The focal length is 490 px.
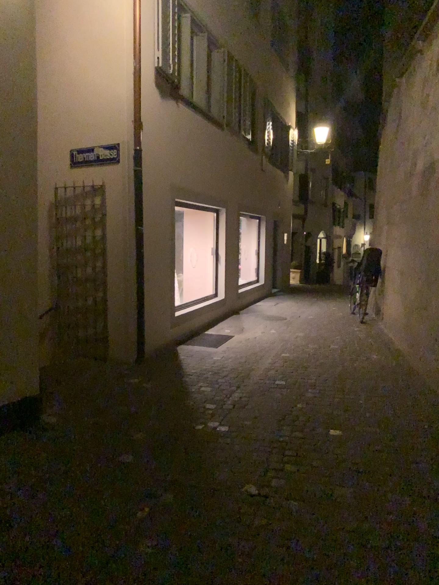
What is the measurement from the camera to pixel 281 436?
3762 mm

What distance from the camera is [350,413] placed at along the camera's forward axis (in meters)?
4.14

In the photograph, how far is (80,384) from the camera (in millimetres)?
4668

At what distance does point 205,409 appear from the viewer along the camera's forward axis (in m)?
4.35

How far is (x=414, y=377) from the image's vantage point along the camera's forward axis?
16.4ft

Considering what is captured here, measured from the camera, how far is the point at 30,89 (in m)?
3.69

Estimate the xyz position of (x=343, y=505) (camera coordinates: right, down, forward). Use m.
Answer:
(0.72, 1.26, 2.81)

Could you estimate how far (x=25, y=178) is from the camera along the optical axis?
3713 mm

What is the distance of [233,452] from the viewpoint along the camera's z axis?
11.6 ft

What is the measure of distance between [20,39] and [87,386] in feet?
9.73

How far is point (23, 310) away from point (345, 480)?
2662mm

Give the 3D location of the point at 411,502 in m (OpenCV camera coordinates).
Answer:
(1.12, 1.26, 2.83)

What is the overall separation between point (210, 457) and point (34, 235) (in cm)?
223

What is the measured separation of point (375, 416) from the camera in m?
4.07

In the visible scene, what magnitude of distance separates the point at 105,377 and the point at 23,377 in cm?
109

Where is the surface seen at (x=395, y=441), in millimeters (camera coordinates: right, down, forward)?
(1317, 1153, 3629)
